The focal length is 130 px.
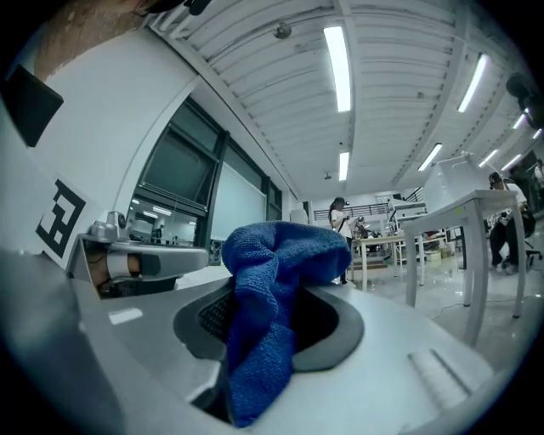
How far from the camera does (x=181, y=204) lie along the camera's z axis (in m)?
1.221

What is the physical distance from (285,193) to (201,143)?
277.9cm

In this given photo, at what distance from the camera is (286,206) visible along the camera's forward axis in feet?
12.431

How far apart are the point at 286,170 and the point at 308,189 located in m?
1.322

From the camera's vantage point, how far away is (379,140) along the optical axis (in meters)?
2.034

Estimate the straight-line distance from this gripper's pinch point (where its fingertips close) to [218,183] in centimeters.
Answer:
176.0

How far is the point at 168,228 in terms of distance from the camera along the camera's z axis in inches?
44.46

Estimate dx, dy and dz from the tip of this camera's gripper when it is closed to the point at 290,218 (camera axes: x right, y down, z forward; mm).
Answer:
(575, 51, 3514)

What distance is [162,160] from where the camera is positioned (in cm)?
108.3

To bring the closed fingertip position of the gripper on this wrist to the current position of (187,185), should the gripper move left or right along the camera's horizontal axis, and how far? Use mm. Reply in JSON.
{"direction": "left", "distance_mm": 977}

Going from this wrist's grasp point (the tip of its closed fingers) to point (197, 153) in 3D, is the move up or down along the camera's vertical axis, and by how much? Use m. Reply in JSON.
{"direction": "up", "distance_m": 0.874}

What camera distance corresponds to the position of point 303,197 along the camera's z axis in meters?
4.755

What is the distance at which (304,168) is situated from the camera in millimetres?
3277

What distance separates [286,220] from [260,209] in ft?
3.533

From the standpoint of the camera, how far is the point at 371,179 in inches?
133.94

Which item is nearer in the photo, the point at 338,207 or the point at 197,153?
the point at 197,153

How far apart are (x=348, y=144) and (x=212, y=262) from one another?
3340 mm

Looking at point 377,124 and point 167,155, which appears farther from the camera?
point 377,124

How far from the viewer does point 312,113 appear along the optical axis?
1774mm

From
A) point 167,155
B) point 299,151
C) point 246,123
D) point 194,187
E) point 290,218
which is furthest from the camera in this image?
point 290,218

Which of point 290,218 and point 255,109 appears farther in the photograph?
point 290,218

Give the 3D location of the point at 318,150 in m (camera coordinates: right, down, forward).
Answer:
(1.075, -1.440, 2.618)

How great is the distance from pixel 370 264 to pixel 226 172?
4.088 m

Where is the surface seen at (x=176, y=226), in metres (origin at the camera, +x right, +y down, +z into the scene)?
(-1.008, 0.122, 1.211)

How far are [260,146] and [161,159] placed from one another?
68.90 inches

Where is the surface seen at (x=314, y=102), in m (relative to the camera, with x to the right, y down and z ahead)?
(0.697, -1.760, 1.576)

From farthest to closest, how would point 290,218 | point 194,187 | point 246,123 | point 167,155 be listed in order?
point 290,218, point 246,123, point 194,187, point 167,155
